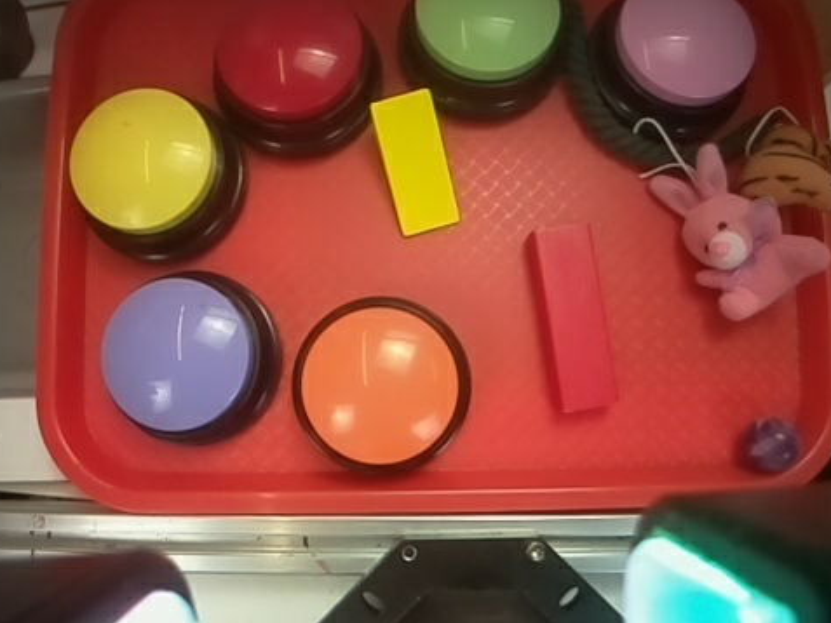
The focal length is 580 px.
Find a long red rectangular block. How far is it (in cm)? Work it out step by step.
Pixel: (561, 251)
Opposite edges: (555, 228), (591, 407)
Span in the image = sqrt((591 - 555)^2 + (407 - 228)^2) = 183 px
Physical span: about 9.0 cm
Depth = focal length * physical span / span in the image = 580 * 9.0 / 183 = 28.5 cm
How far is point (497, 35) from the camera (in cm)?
27.2
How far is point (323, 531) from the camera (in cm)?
29.0
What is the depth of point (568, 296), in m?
0.282
